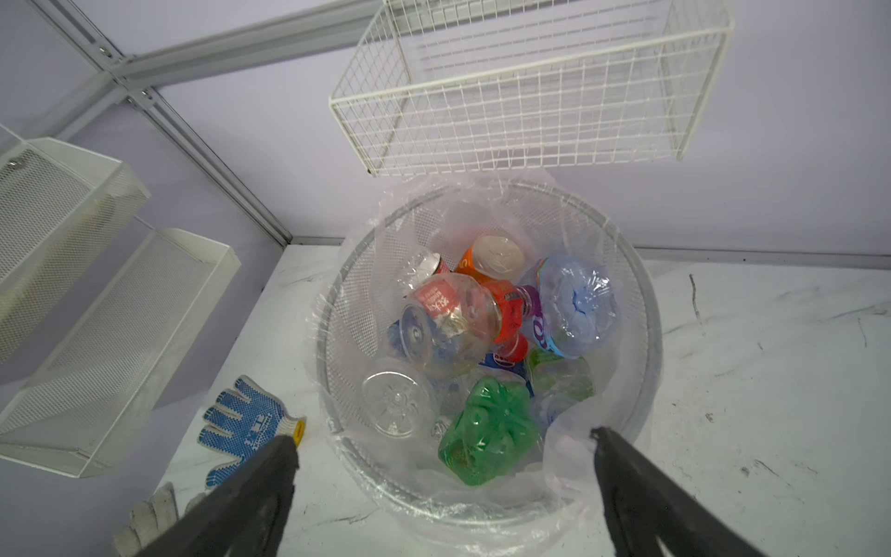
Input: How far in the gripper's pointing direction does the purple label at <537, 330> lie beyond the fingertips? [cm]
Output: About 17.7 cm, forward only.
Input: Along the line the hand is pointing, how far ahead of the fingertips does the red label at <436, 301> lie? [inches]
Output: 6.7 in more.
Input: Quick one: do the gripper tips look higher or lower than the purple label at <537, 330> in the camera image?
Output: In the camera image, the gripper tips appear lower than the purple label at <537, 330>.
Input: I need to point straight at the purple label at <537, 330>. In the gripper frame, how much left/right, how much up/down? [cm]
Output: Move 9.4 cm to the right and 9.3 cm down.
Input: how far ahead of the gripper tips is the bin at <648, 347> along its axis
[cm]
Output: Approximately 9.4 cm.
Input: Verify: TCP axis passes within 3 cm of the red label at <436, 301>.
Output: No.
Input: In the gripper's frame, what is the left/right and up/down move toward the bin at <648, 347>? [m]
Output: In the gripper frame, pointing the fingers straight at the bin at <648, 347> calls for a shift of 0.135 m to the right and 0.044 m down.
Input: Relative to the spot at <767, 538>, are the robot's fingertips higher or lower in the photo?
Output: In the photo, the robot's fingertips appear higher than the spot at <767, 538>.
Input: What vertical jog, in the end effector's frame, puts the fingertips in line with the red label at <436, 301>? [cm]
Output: The gripper's vertical error to the red label at <436, 301>, expressed in its own frame, is 5.8 cm down.
